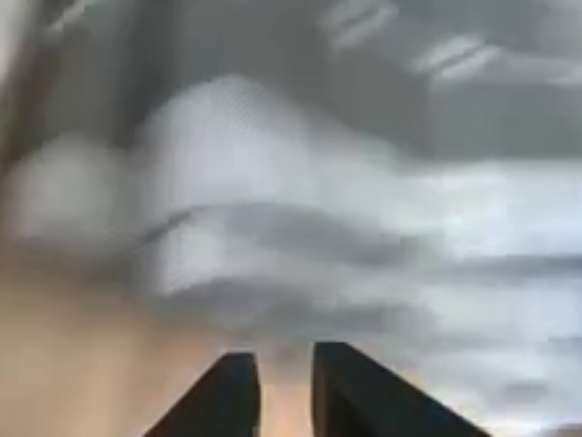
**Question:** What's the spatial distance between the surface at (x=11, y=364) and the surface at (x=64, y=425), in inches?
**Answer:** 0.6

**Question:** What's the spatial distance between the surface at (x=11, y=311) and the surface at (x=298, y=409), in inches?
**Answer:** 2.7

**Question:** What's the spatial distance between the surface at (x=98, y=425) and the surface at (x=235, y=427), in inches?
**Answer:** 4.0

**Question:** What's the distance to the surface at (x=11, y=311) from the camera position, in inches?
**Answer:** 6.6

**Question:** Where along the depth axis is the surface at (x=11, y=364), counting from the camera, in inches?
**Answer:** 6.5

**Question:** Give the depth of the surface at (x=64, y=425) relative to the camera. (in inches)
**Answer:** 6.6

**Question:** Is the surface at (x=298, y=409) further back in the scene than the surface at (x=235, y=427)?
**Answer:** yep

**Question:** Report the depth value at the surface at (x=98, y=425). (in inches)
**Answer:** 6.7

